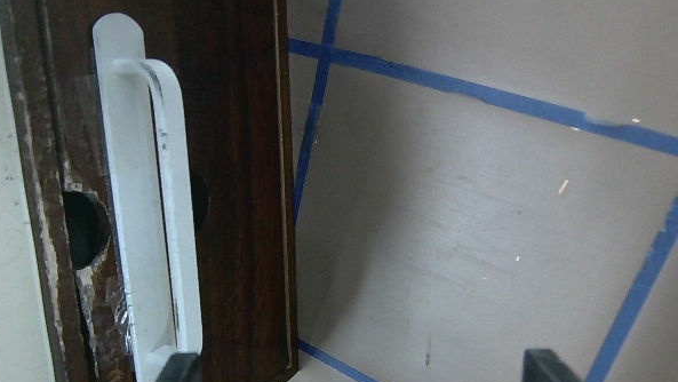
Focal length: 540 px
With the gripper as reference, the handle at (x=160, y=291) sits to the left.
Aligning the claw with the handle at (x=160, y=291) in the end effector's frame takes 4.0 inches to the left and 0.8 inches down.
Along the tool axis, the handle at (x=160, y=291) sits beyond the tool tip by 5.0 inches.
